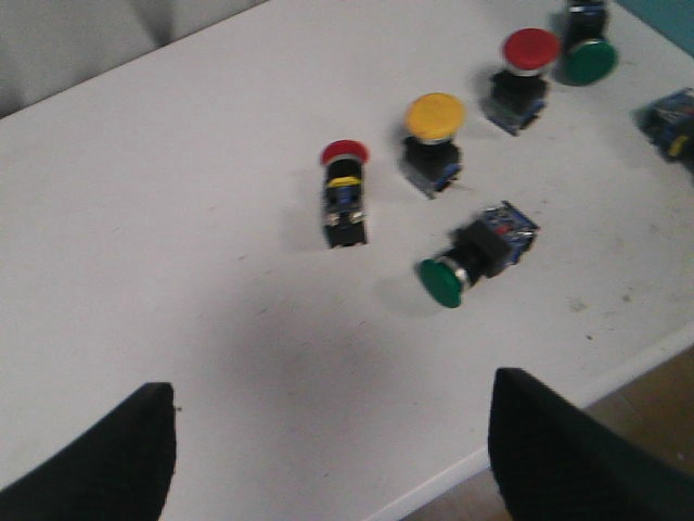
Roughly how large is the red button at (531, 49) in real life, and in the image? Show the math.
Physical span ~ 3.8 cm
Edges: (503, 49), (558, 49)
Span in the image = 558 - 503 = 55 px
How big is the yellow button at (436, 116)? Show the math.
Physical span ~ 3.9 cm
Edges: (406, 116), (464, 116)
Span in the image = 464 - 406 = 58 px
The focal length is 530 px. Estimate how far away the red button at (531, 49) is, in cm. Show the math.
Distance from the camera = focal length * physical span / span in the image = 530 * 3.8 / 55 = 36.6 cm
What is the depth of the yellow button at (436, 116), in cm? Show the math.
Distance from the camera = focal length * physical span / span in the image = 530 * 3.9 / 58 = 35.6 cm
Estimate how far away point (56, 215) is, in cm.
44.0
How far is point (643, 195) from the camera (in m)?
0.385
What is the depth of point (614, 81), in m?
0.432
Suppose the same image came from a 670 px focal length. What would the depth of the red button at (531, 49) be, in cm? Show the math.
Distance from the camera = focal length * physical span / span in the image = 670 * 3.8 / 55 = 46.3 cm
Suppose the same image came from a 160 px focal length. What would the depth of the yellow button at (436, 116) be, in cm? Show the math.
Distance from the camera = focal length * physical span / span in the image = 160 * 3.9 / 58 = 10.8 cm
